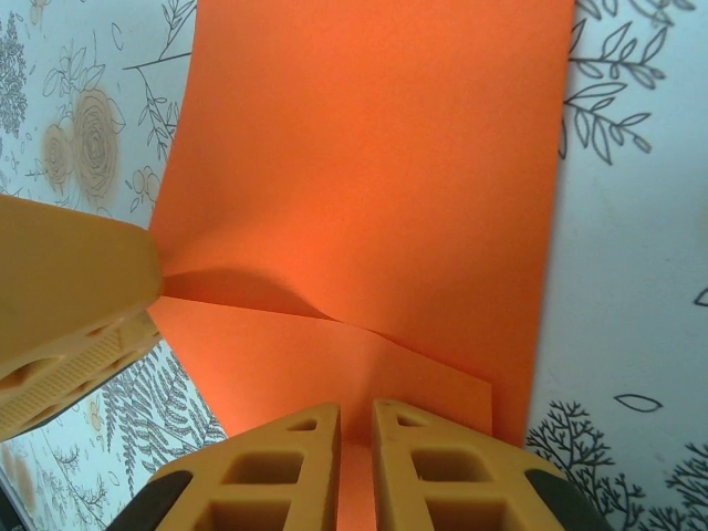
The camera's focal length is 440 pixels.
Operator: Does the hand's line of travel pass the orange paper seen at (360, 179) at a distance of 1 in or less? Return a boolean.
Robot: False
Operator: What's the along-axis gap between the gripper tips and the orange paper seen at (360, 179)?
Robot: 1.8 cm.
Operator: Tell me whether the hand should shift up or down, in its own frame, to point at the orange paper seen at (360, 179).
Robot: Up.
